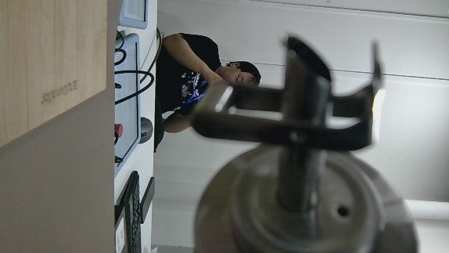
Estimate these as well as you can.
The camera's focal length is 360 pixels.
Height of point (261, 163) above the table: 206 mm
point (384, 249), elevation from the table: 273 mm
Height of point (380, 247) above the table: 271 mm
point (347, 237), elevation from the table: 249 mm
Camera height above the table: 186 mm
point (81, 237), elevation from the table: 0 mm
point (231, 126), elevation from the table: 187 mm
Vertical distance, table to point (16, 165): 0 mm
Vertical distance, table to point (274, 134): 208 mm
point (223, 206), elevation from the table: 186 mm
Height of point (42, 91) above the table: 15 mm
